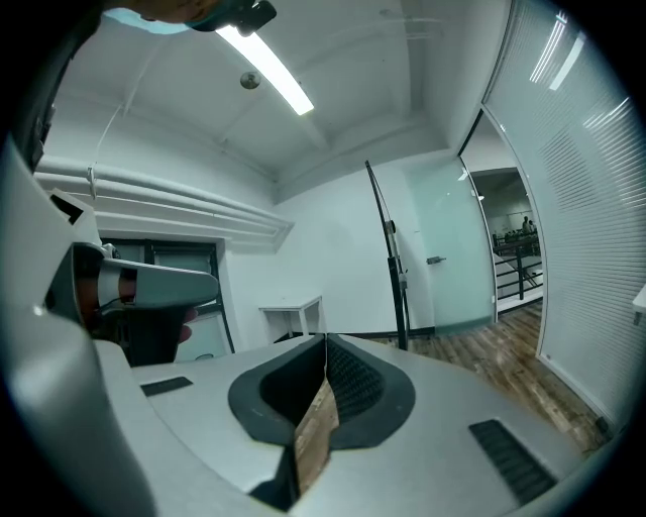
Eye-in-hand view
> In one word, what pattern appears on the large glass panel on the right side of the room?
Striped
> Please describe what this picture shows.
A wide-angle view from a gripper shows a white-walled room with wood-look flooring, a small white table, a tall dark upright object, a glass door and a lit ceiling light.
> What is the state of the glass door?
Open
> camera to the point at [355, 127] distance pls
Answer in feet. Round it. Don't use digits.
seven feet
